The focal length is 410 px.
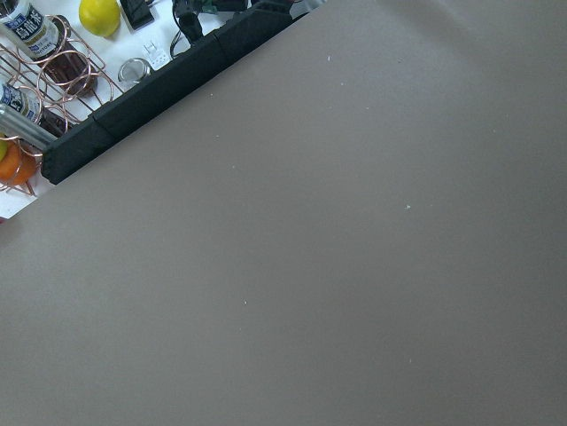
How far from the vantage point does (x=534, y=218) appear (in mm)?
441

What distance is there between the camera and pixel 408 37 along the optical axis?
20.76 inches

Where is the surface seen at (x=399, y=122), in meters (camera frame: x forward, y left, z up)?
(0.497, -0.139, 0.113)

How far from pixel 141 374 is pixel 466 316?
358 mm

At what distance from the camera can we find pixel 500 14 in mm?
515

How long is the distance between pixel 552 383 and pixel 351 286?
0.694ft

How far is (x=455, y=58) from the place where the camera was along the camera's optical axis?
1.667 ft

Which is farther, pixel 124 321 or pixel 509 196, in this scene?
pixel 124 321

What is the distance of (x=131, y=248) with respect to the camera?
508 millimetres

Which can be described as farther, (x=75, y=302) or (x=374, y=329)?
(x=75, y=302)

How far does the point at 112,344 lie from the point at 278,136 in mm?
318

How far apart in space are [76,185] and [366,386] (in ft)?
1.431

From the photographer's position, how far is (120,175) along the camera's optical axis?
0.540 metres

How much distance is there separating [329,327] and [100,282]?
28.1 centimetres

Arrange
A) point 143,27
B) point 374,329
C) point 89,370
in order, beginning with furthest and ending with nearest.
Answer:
point 143,27 > point 89,370 > point 374,329

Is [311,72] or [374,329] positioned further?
[311,72]

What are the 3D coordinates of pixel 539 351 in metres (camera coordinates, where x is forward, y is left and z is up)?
(0.405, -0.252, -0.134)

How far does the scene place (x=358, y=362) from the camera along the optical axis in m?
0.429

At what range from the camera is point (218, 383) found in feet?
1.461

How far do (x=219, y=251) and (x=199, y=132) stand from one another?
162mm

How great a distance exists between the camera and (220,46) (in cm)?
53.3

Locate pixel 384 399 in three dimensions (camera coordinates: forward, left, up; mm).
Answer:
(415, -101, -185)

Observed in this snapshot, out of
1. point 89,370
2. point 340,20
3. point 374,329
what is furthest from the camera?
point 340,20
